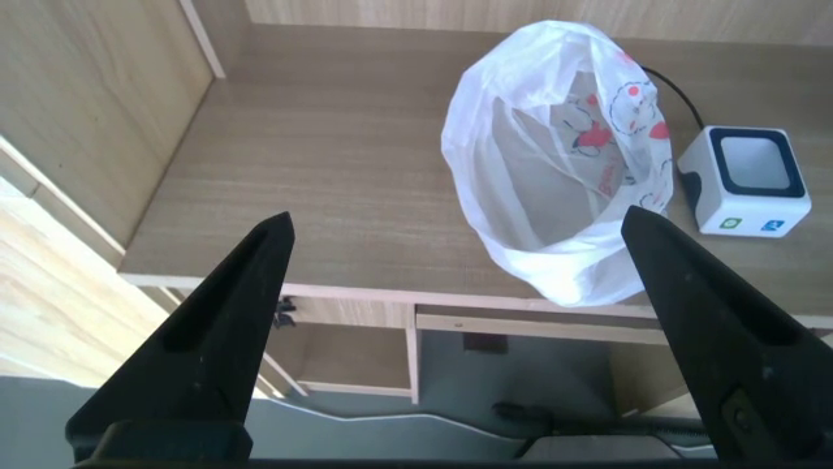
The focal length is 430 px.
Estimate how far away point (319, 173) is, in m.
0.520
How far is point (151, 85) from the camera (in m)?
0.487
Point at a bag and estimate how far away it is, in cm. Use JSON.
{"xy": [556, 145], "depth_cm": 55.1}
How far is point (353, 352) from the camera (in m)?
1.010
